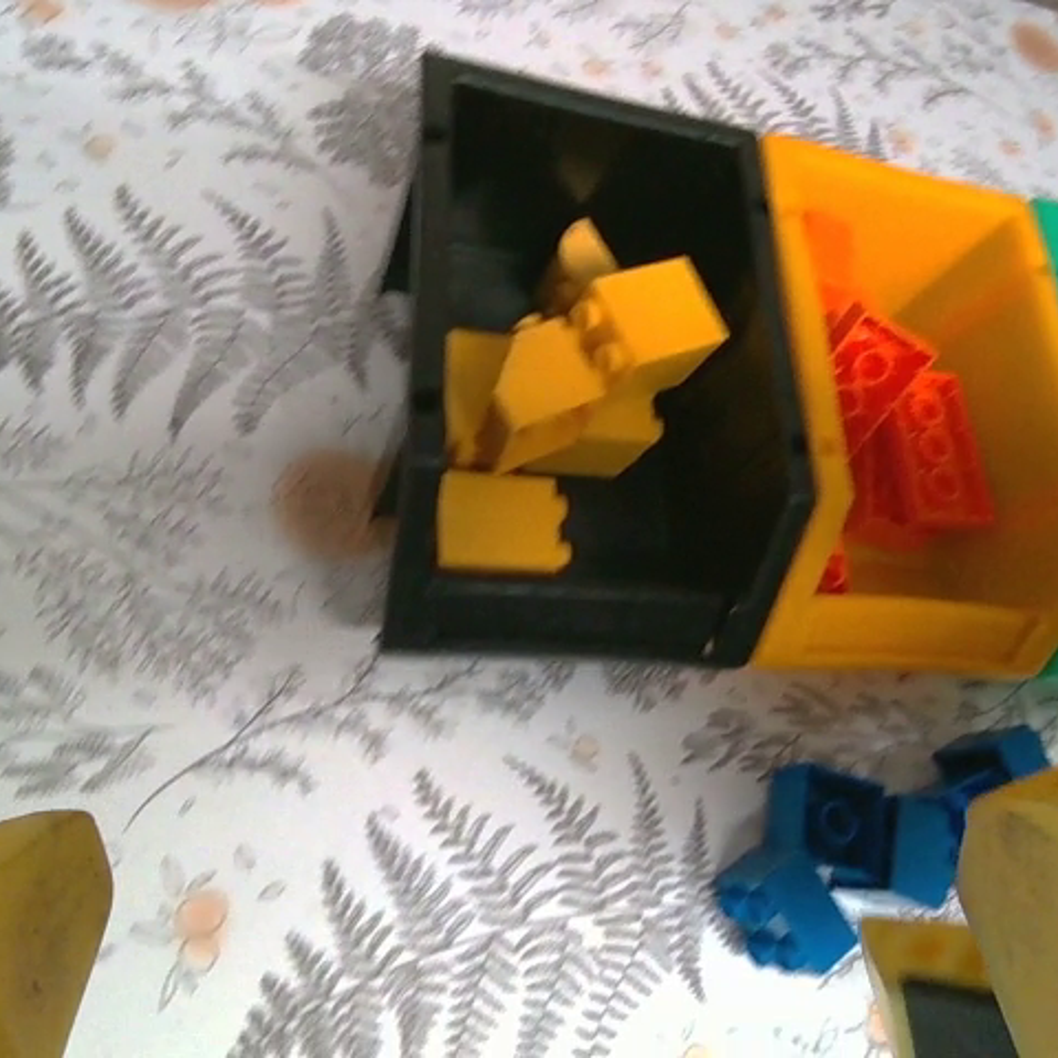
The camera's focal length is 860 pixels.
Q1. Find the distance between the yellow-orange lego seen at 497,519 and the black container seen at 682,541.
1) 1.0 centimetres
2) 4.0 centimetres
3) 7.7 centimetres
4) 2.0 centimetres
A1. 3

Q2. Figure out the length of the black container seen at 682,541.
1) 1.9 centimetres
2) 8.4 centimetres
3) 17.9 centimetres
4) 4.0 centimetres
A2. 3

Q3. Is the orange bin seen at 953,265 or the yellow-orange lego seen at 497,519 the nearer one?
1) the orange bin
2) the yellow-orange lego
A3. 2

